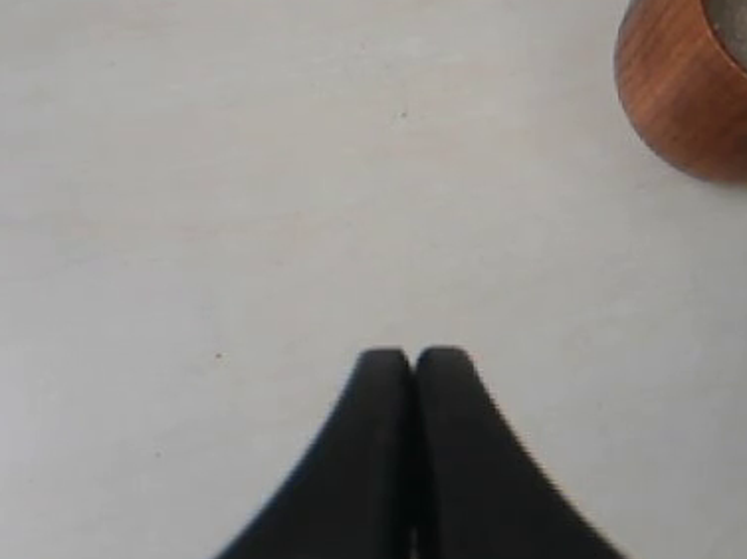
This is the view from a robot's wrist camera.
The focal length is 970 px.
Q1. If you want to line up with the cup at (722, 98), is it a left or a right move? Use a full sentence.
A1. From the hand's current position, the cup at (722, 98) is to the right.

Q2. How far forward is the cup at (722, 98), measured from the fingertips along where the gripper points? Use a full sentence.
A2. The approach depth from the fingertips to the cup at (722, 98) is about 14 cm.

